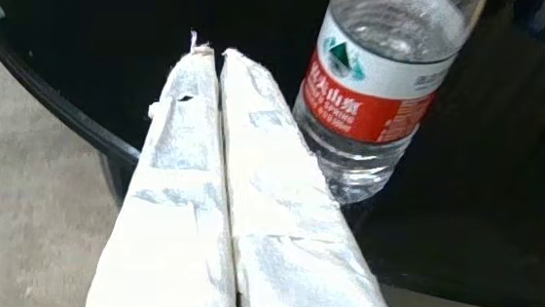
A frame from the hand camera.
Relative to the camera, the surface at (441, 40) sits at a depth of 29 centimetres.
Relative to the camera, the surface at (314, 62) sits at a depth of 33 centimetres.
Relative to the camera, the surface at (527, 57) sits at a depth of 51 centimetres.
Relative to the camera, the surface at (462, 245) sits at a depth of 39 centimetres.
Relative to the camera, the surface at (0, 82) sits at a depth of 94 centimetres.
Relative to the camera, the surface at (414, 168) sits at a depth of 42 centimetres.
